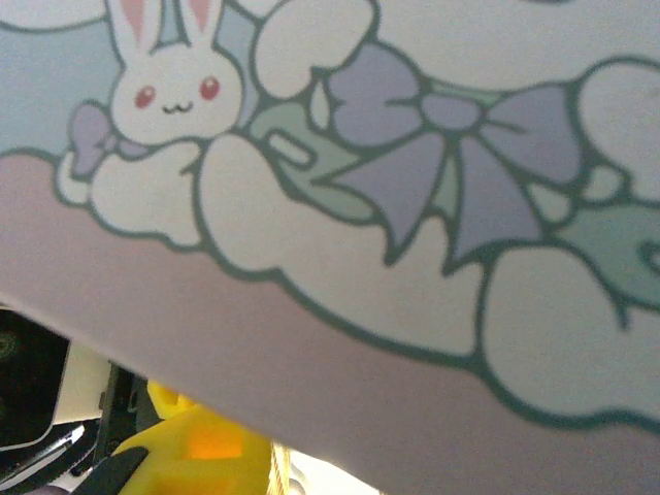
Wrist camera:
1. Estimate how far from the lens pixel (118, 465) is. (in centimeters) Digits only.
6.1
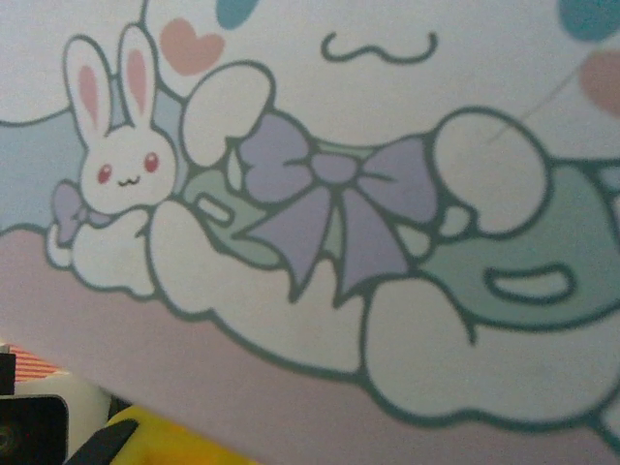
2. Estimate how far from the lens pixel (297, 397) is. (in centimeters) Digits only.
5.7
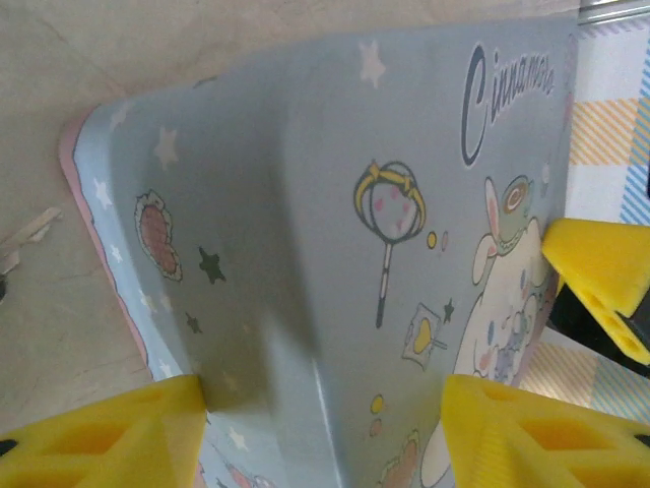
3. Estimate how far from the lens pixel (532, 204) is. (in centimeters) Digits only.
14.2
